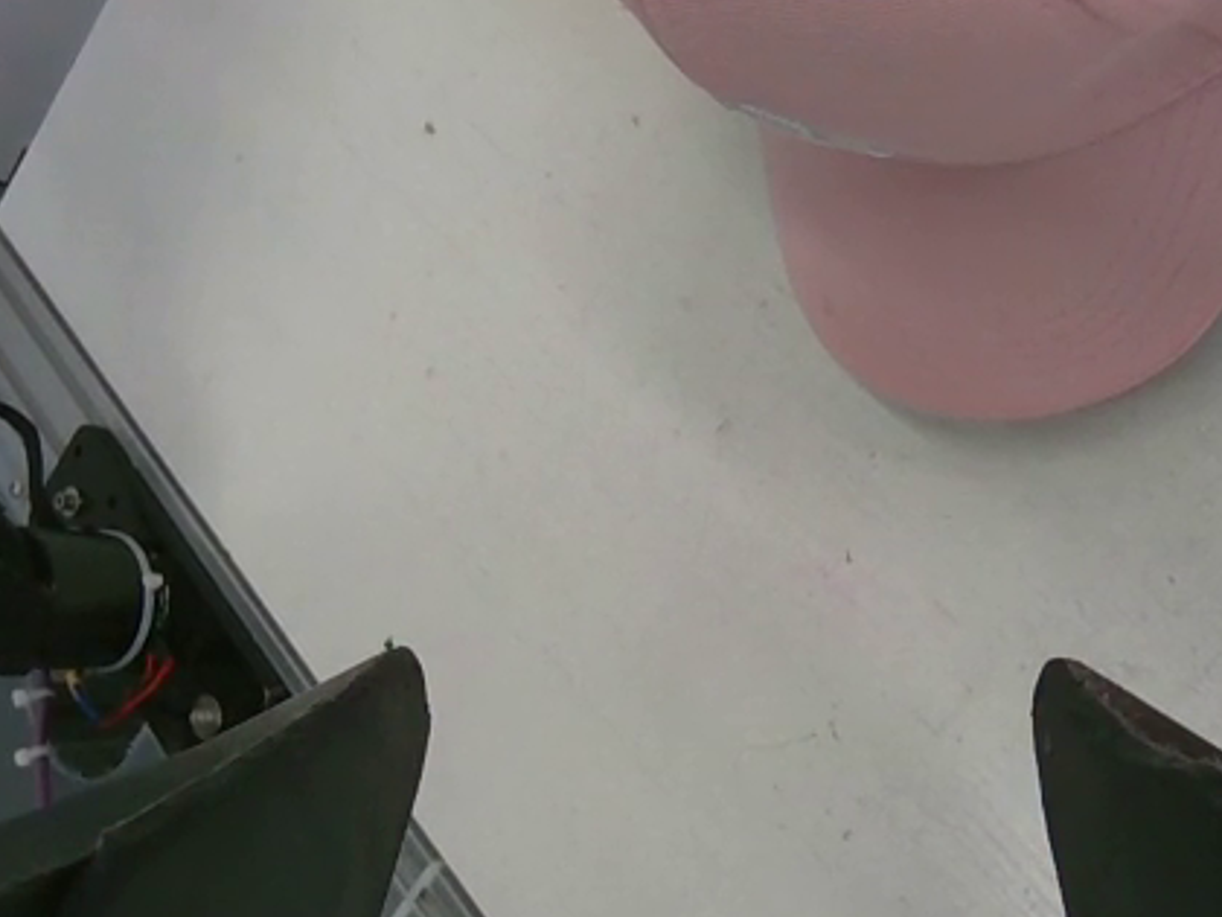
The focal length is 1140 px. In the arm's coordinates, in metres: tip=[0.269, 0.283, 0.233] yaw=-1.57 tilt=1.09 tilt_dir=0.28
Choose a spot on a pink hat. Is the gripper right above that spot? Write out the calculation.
Pink hat: pixel (1043, 71)
Where the gripper would land: (1085, 698)
Offset right in the image: about 0.032 m, after correcting for the viewing angle (in raw pixels, the point is left of the landing spot)
Offset up in the image: about 0.102 m
Image right, in the arm's axes = (cos(yaw), sin(yaw)) = (cos(-1.57), sin(-1.57)) = (0.001, -1.000)
Image up, in the arm's axes = (-sin(yaw), cos(yaw)) = (1.000, 0.001)
Move = offset right * image right + offset up * image up = 0.032 * (0.001, -1.000) + 0.102 * (1.000, 0.001) = (0.102, -0.032) m
Target = tip + move = (0.269, 0.283) + (0.102, -0.032) = (0.371, 0.251) m
Distance to move = sqrt(0.102^2 + (-0.032)^2) = 0.107 m
Lined up (within 0.02 m)? 0.107 >= 0.02, so no
